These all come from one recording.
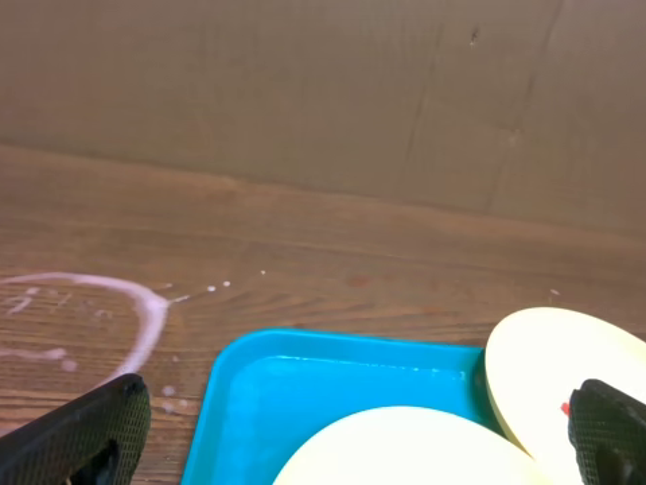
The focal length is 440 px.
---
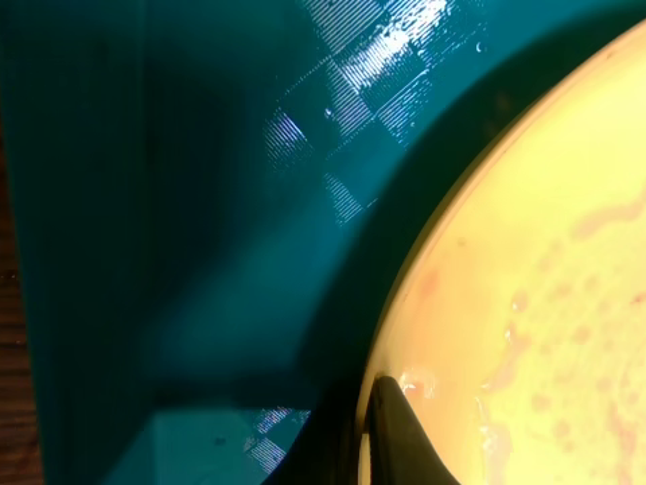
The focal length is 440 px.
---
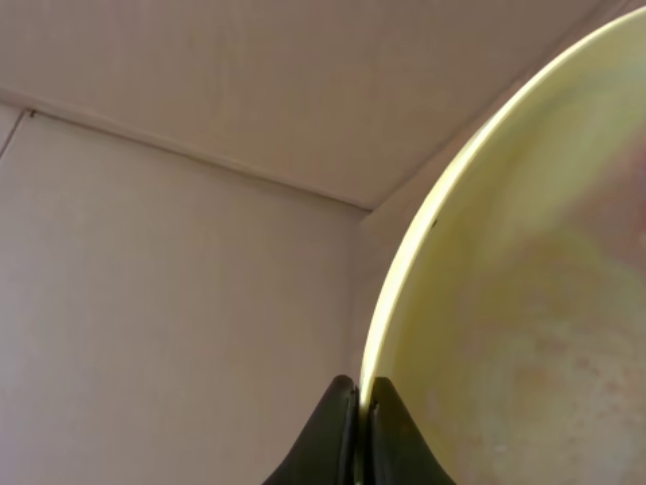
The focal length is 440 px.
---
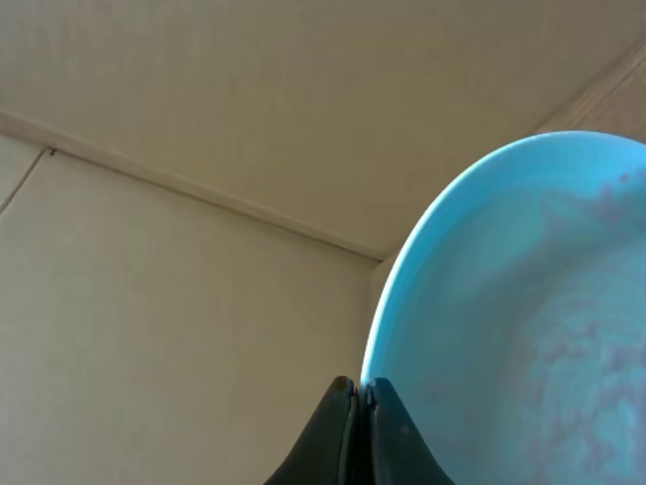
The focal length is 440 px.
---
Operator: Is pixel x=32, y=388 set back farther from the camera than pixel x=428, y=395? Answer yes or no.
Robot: Yes.
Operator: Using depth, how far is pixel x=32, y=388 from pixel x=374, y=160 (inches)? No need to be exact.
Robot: 23
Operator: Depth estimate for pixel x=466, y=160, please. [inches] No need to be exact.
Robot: 26
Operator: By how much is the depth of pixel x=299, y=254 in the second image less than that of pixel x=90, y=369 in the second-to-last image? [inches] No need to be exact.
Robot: 24
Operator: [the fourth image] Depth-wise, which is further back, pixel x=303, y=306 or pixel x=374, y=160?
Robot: pixel x=303, y=306
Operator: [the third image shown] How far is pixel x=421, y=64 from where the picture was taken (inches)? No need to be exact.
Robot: 22
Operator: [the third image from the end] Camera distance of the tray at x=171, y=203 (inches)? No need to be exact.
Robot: 3
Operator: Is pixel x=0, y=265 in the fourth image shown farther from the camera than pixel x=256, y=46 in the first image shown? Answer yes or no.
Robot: Yes.
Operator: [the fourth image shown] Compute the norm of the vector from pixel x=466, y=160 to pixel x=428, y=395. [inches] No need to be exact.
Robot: 23
